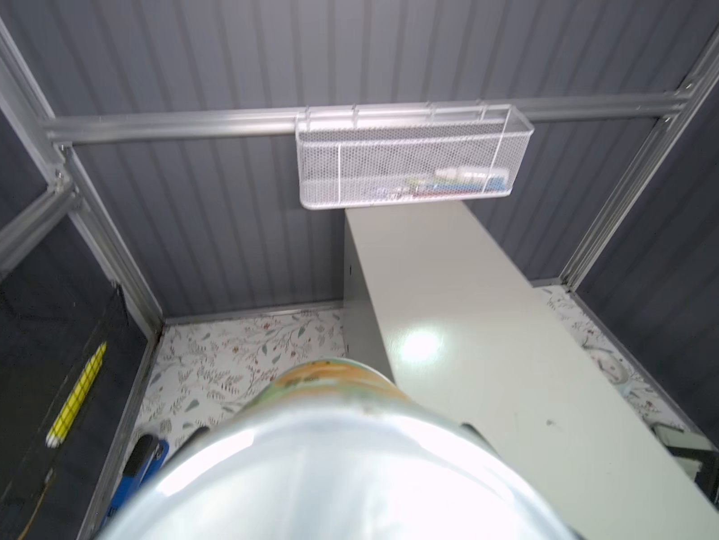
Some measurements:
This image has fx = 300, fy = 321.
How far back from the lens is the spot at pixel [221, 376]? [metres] It's roughly 0.663 metres from the lens.
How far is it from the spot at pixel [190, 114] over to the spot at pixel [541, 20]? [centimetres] Roughly 61.3 centimetres in a straight line.
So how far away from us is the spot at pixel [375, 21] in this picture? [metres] About 0.487 metres.
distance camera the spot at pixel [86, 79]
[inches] The spot at pixel [86, 79] sits about 17.7 inches away.
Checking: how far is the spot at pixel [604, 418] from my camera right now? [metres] Its depth is about 0.294 metres.
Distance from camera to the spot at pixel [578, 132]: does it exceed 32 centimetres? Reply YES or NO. YES
